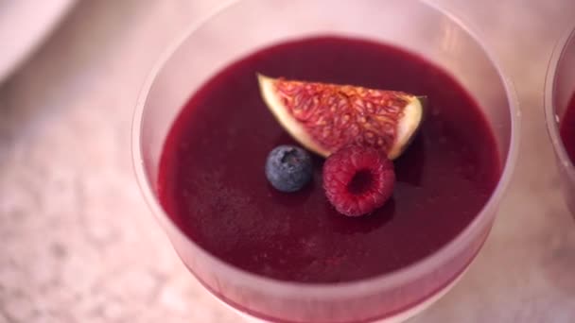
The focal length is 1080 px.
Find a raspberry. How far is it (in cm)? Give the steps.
Pixel: (357, 179)
Endpoints: (323, 188), (393, 172)
Size in pixels = sqrt((393 - 323)^2 + (188 - 172)^2) = 72 px
Physical size: about 1.7 cm
Depth = focal length * physical size / size in pixels = 1080 * 1.7 / 72 = 25.5 cm
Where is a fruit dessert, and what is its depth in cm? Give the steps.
Pixel: (327, 161)
Endpoints: (160, 172), (497, 152)
Size in pixels = sqrt((497 - 160)^2 + (172 - 152)^2) = 338 px
Physical size: about 8.8 cm
Depth = focal length * physical size / size in pixels = 1080 * 8.8 / 338 = 28.1 cm
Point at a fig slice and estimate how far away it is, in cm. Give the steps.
Pixel: (342, 115)
Endpoints: (263, 98), (418, 127)
Size in pixels = sqrt((418 - 263)^2 + (127 - 98)^2) = 158 px
Physical size: about 4.2 cm
Depth = focal length * physical size / size in pixels = 1080 * 4.2 / 158 = 28.7 cm
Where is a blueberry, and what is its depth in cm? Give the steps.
Pixel: (288, 168)
Endpoints: (268, 159), (310, 178)
Size in pixels = sqrt((310 - 268)^2 + (178 - 159)^2) = 46 px
Physical size: about 1.2 cm
Depth = focal length * physical size / size in pixels = 1080 * 1.2 / 46 = 28.2 cm
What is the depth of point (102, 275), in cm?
29.8
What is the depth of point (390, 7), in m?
0.315
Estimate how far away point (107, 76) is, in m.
0.338
